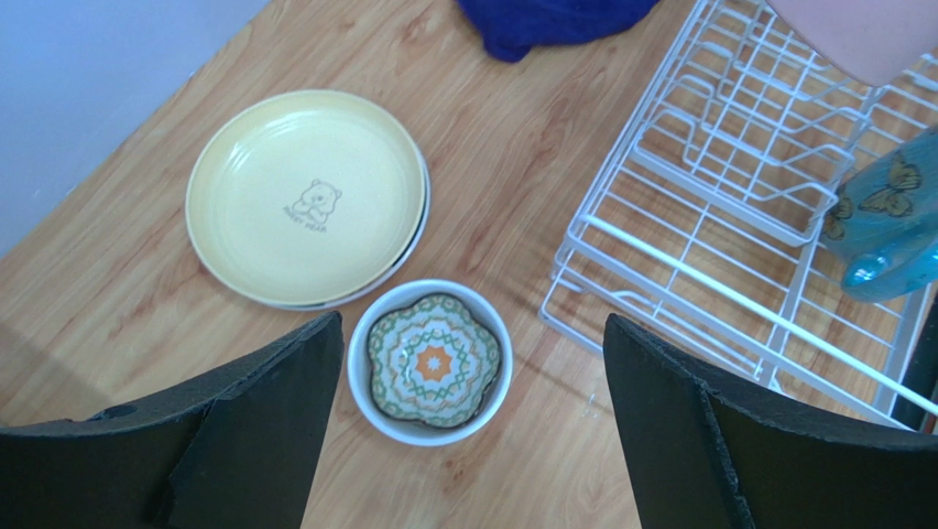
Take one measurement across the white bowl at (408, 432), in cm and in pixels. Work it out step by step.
Actual size: about 11.7 cm
Edge pixels: (430, 279), (430, 445)
Apparent size = 445 - 279 = 166 px
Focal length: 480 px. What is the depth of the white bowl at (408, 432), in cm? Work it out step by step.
Depth = focal length * actual size / apparent size = 480 * 11.7 / 166 = 33.8 cm
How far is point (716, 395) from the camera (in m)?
0.085
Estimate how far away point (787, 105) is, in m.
0.455
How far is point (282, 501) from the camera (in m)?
0.103
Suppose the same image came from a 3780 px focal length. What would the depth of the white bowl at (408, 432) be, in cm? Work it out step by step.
Depth = focal length * actual size / apparent size = 3780 * 11.7 / 166 = 266.4 cm
